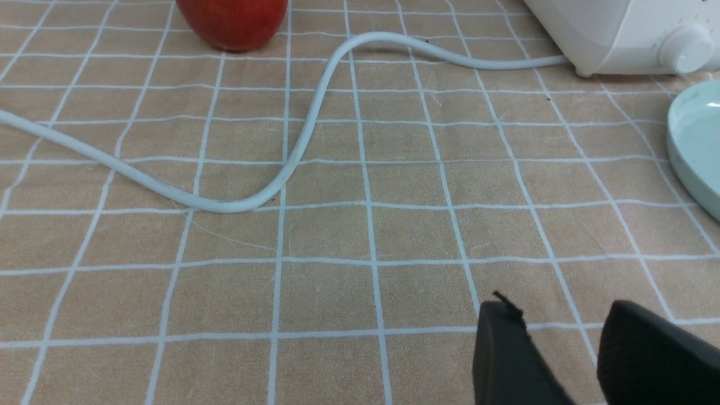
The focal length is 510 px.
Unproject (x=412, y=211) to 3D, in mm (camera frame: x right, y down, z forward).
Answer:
(27, 2, 283)

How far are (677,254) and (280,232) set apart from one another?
0.218 m

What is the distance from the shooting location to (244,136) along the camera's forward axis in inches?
12.20

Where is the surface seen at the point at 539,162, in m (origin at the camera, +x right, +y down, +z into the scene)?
(0.113, -0.030, 0.327)

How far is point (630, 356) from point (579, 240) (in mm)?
189

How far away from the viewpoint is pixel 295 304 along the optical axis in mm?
235

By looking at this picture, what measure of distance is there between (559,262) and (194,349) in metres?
0.186

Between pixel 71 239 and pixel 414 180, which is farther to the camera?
pixel 414 180

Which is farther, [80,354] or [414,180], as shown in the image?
[414,180]

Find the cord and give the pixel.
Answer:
(301, 140)

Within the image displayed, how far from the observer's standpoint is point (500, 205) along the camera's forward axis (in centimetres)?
29.5

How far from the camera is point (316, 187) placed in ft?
0.944

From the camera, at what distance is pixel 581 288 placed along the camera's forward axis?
261 millimetres

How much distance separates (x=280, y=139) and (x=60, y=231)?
0.127m

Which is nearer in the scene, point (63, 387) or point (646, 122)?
point (63, 387)

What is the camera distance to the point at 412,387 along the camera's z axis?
215 millimetres

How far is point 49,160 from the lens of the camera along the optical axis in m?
0.278

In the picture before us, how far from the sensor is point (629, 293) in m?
0.261
